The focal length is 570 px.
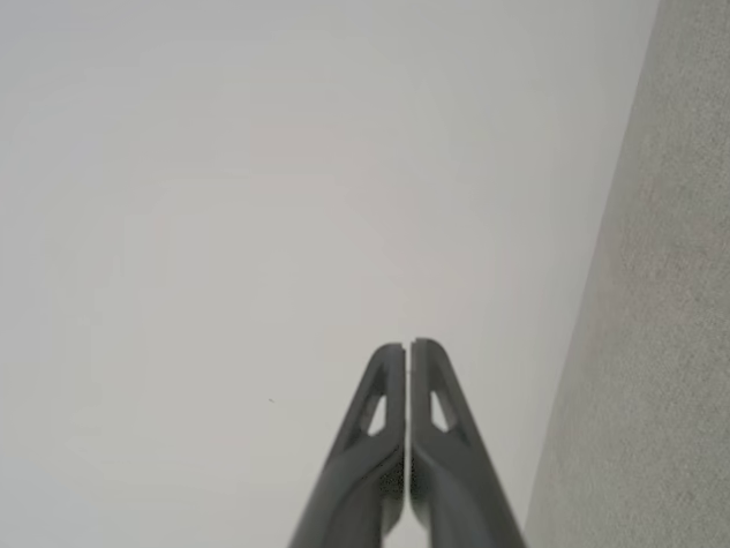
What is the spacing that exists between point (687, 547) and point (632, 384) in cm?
9.3

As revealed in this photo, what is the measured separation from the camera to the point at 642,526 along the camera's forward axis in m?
0.303

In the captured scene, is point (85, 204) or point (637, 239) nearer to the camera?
point (637, 239)

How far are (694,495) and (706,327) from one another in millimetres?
77

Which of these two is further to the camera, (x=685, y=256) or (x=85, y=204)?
(x=85, y=204)

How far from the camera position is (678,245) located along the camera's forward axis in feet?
0.895

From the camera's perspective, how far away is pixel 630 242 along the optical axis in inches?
13.29

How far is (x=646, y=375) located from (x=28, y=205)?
55.1 cm

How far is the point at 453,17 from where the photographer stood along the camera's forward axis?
1.581ft

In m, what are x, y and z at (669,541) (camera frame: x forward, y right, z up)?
(0.270, 0.149, -0.131)

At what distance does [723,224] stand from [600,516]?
0.226 metres

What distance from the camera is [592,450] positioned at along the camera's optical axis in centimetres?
39.5

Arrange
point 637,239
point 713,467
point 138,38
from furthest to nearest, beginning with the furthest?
1. point 138,38
2. point 637,239
3. point 713,467

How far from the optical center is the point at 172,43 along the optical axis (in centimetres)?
49.5

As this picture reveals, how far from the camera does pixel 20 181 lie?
1.791 feet

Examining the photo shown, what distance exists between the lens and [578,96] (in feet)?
1.659

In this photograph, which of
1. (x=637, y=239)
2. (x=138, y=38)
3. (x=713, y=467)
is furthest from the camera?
(x=138, y=38)

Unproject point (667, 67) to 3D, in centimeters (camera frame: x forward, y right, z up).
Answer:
(30.2, 16.7, 11.4)

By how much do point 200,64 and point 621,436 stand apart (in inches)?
17.40

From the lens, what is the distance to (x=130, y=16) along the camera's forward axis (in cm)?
48.6

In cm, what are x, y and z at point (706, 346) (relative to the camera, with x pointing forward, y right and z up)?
(24.1, 15.0, -3.2)

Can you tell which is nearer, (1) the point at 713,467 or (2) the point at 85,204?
(1) the point at 713,467
